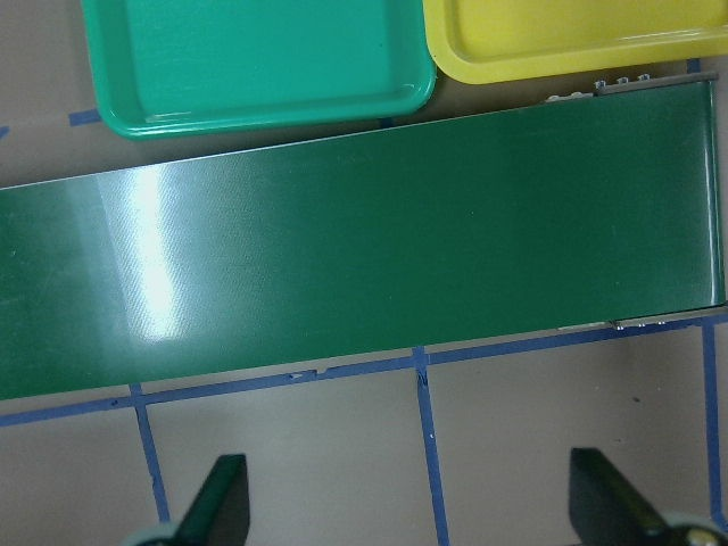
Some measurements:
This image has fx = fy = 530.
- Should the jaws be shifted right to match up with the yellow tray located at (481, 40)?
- Yes.
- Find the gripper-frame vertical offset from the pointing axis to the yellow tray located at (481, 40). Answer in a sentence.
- The up/down offset of the yellow tray located at (481, 40) from the tool axis, in the end effector's frame, is 20.6 cm up.
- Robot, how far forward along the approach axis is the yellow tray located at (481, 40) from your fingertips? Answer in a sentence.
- Measured along the approach axis, the fingertips are short of the yellow tray located at (481, 40) by 26.6 cm.
